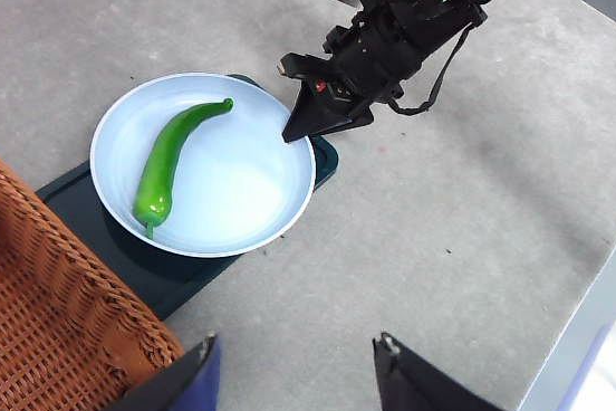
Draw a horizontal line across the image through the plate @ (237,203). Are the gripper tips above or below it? below
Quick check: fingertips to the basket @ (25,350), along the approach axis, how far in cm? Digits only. 21.0
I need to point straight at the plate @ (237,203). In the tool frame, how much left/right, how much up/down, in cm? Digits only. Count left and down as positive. [5.9, 5.7]
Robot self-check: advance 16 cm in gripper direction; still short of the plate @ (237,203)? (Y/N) Y
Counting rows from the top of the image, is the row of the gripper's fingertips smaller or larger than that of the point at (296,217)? larger
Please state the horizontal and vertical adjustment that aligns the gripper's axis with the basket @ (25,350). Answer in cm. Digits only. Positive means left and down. [20.2, 12.9]
